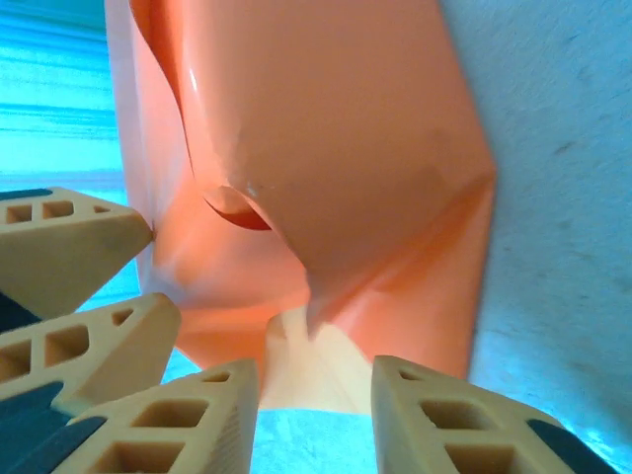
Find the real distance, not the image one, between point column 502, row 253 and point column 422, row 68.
0.051 m
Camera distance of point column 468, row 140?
0.093 m
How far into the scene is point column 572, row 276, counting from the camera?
0.087 m
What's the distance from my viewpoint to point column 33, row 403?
0.088 m
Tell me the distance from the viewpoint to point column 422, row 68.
0.091 m
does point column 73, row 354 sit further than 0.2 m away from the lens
no
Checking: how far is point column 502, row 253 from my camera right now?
0.101 m
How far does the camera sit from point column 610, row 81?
0.078 m
